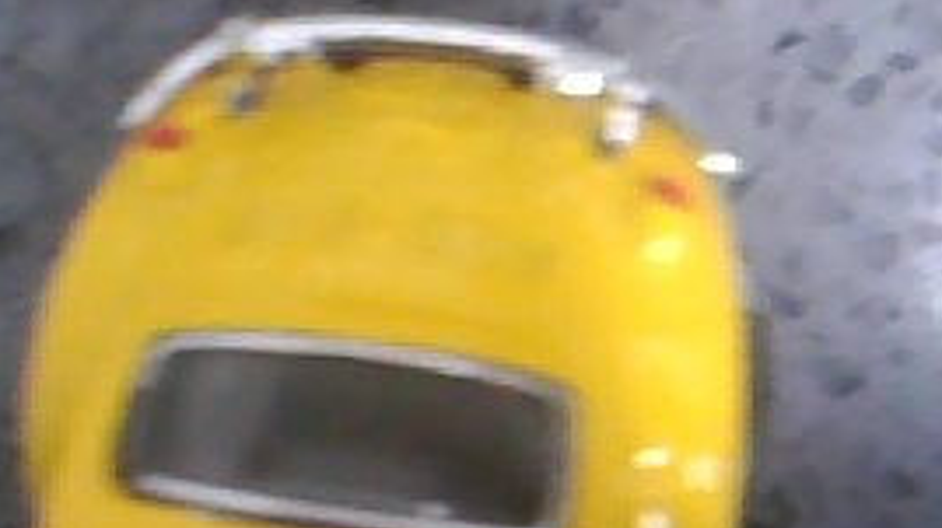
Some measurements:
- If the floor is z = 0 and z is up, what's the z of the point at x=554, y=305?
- 2.4 cm
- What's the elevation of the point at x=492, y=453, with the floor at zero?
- 3.0 cm
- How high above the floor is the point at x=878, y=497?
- 0.0 cm
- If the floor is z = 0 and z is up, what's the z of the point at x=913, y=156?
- 0.0 cm
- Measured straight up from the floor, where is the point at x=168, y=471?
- 3.0 cm
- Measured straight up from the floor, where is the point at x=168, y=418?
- 2.8 cm
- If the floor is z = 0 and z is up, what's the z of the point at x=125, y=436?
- 2.8 cm
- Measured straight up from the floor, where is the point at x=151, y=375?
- 2.6 cm
